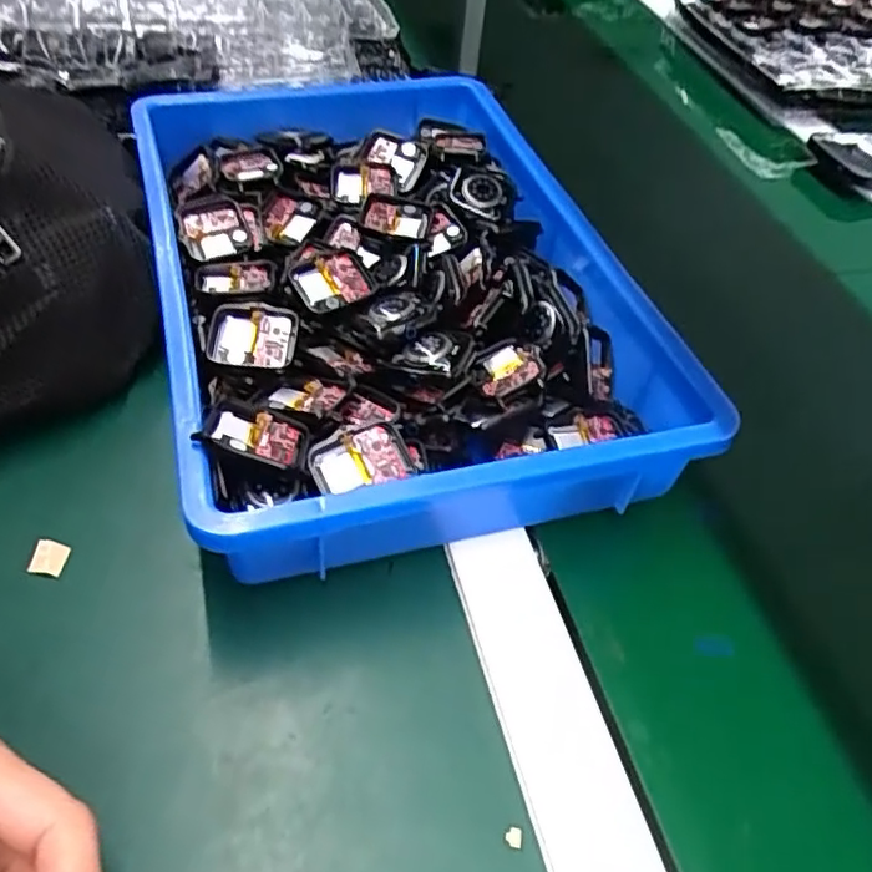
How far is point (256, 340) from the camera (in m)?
0.39
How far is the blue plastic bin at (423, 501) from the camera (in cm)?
46.3
